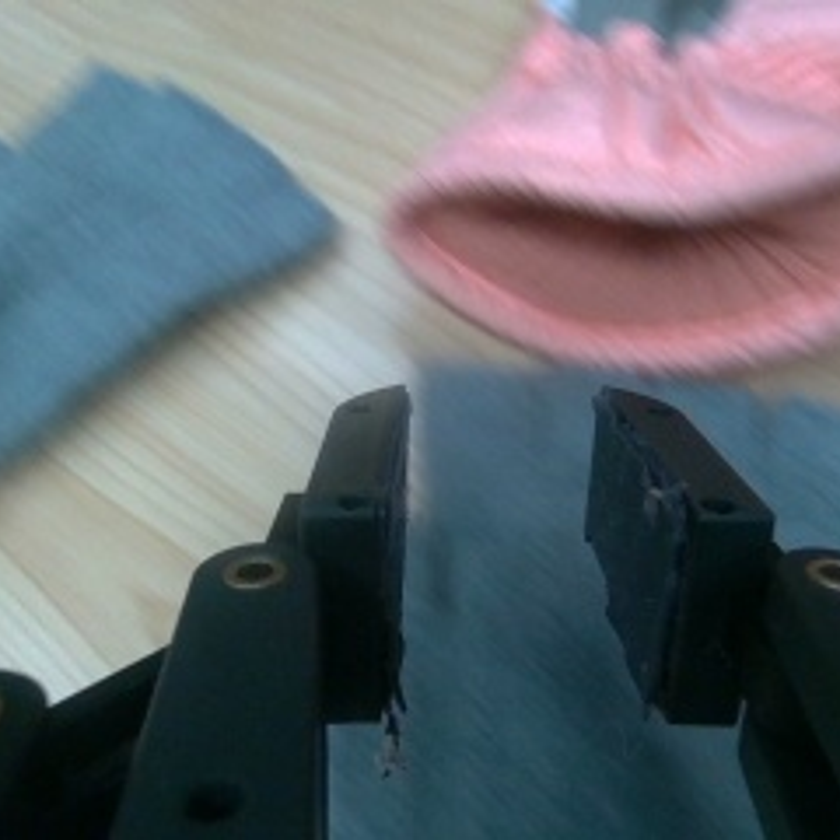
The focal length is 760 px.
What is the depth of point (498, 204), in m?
0.154
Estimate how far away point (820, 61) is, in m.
0.159
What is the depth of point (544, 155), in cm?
14.3
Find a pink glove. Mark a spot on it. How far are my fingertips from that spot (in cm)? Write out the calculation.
Where the fingertips would meet: pixel (485, 463), depth ≈ 11.2 cm
Pink glove: pixel (589, 229), depth ≈ 15.3 cm
Ahead = object depth - fingertip depth = 15.3 - 11.2 = 4.1 cm
Right of the fingertips ≈ 2.4 cm
Down from the fingertips ≈ -4.5 cm
Total distance = sqrt(ahead^2 + right^2 + down^2) = sqrt(4.1^2 + 2.4^2 + (-4.5)^2) = 6.5 cm
